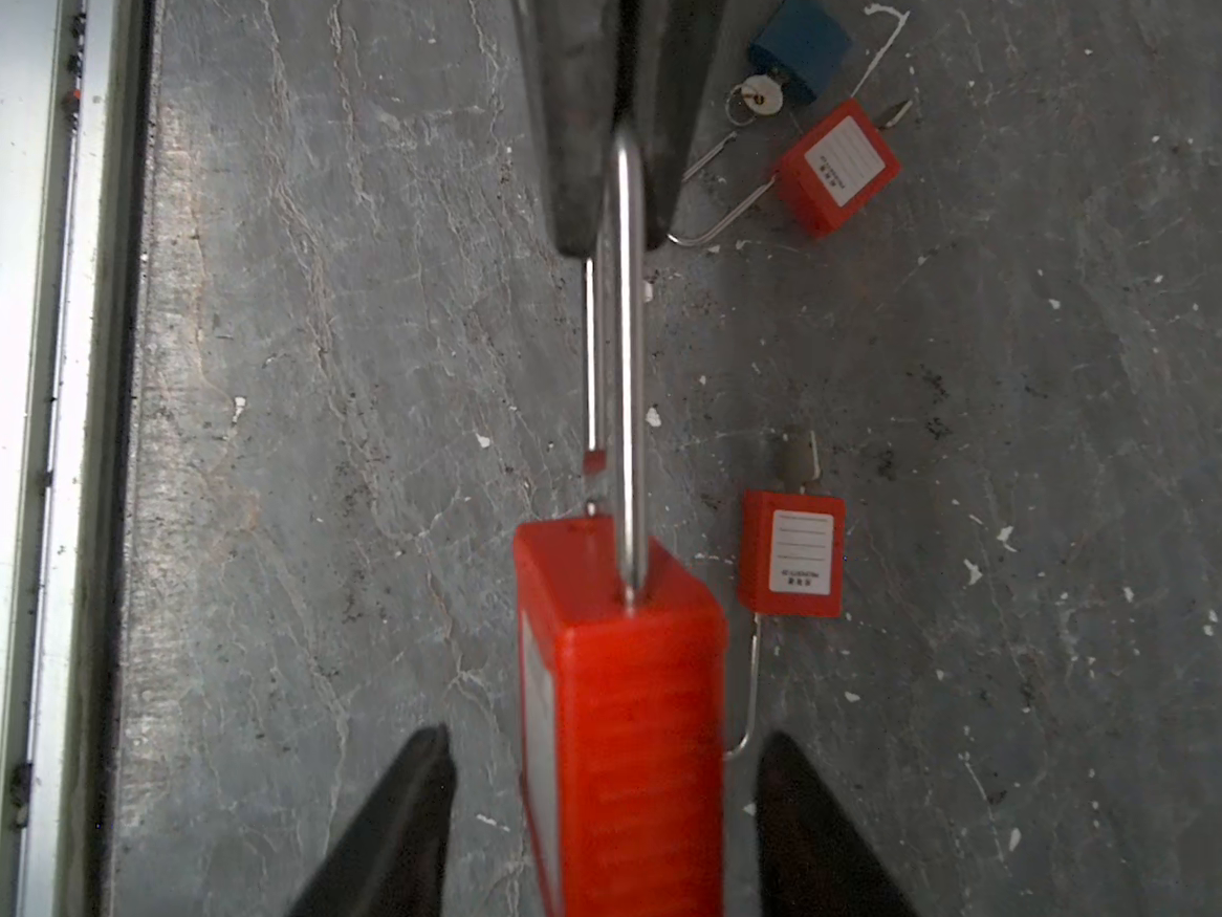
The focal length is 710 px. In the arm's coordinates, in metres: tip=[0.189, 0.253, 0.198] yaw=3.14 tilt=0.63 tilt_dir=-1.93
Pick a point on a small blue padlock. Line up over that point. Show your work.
Small blue padlock: pixel (798, 43)
Where the gripper would land: (595, 764)
Error right in the picture ≈ 0.139 m
Error up in the picture ≈ 0.210 m
Picture right, in the arm's axes = (cos(yaw), sin(yaw)) = (cos(3.14), sin(3.14)) = (-1.000, 0.002)
Picture up, in the arm's axes = (-sin(yaw), cos(yaw)) = (-0.002, -1.000)
Move = error right × picture right + error up × picture up = 0.139 × (-1.000, 0.002) + 0.210 × (-0.002, -1.000) = (-0.139, -0.210) m
Goal = tip + move = (0.189, 0.253) + (-0.139, -0.210) = (0.050, 0.043) m
Distance to move = √((-0.139)² + (-0.210)²) = 0.252 m
Lined up to begin with (within 0.02 m)? 0.252 ≥ 0.02, so no
